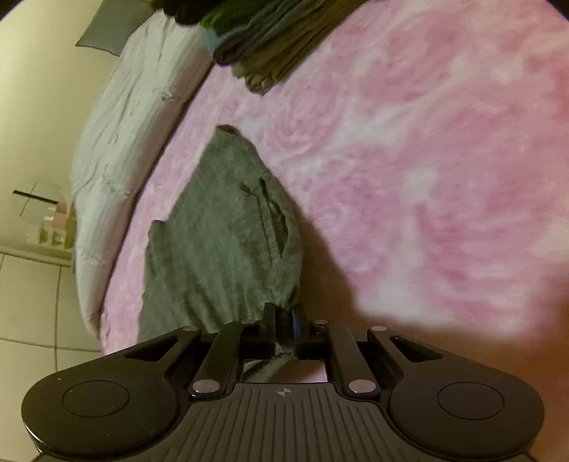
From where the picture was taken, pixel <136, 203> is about 46 centimeters away.
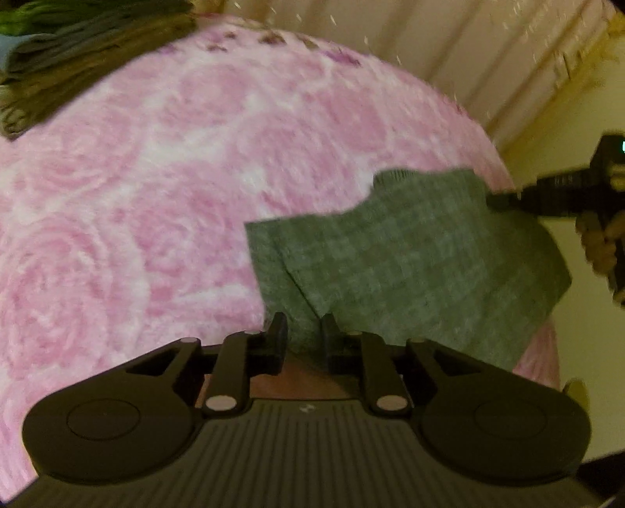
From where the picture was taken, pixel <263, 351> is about 10 centimeters away.
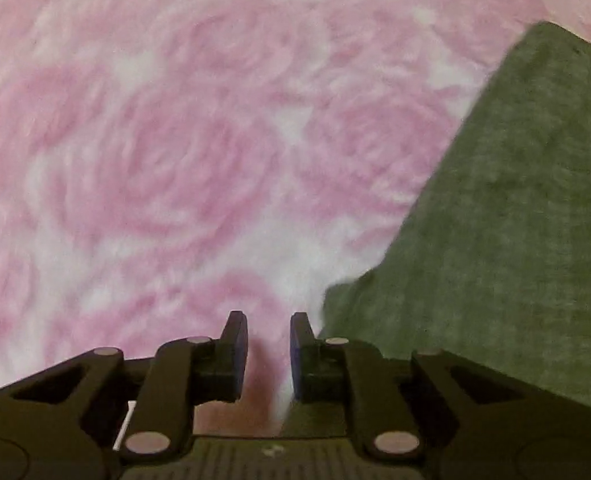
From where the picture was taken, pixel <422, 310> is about 20 centimeters away.
